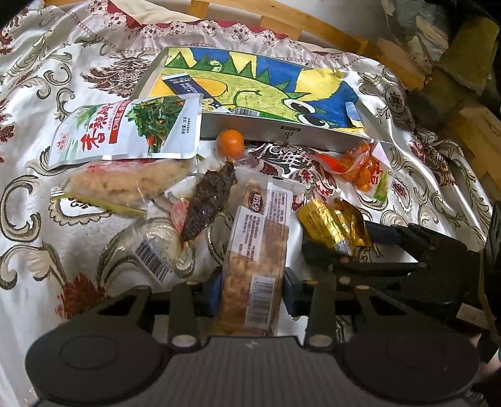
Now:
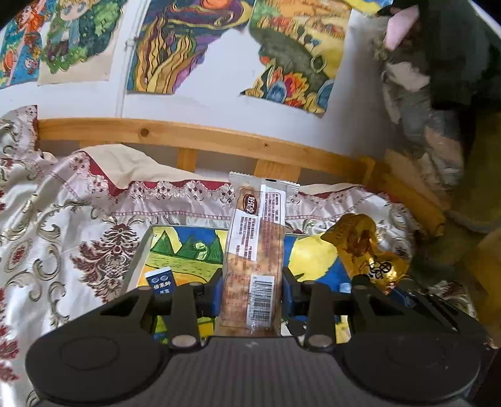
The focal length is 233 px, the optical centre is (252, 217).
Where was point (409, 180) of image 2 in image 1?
[399, 60]
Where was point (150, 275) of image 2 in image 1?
[168, 78]
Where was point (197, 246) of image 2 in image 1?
[212, 63]
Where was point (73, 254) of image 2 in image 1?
[83, 73]
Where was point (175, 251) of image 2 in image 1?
[191, 66]
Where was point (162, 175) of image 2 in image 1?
[176, 18]
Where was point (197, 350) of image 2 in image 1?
on the gripper
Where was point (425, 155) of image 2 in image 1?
[416, 37]
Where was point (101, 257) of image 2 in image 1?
[112, 74]
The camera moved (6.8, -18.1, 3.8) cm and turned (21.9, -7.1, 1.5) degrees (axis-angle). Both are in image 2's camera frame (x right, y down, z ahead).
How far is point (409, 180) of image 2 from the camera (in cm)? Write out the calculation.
Same point in image 1: (399, 60)
Lens distortion: too large to triangulate
Depth by eye ~ 51.8 cm
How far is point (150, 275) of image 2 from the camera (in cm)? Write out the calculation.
Same point in image 1: (168, 78)
Lens distortion: too large to triangulate
Depth by eye ~ 34.3 cm
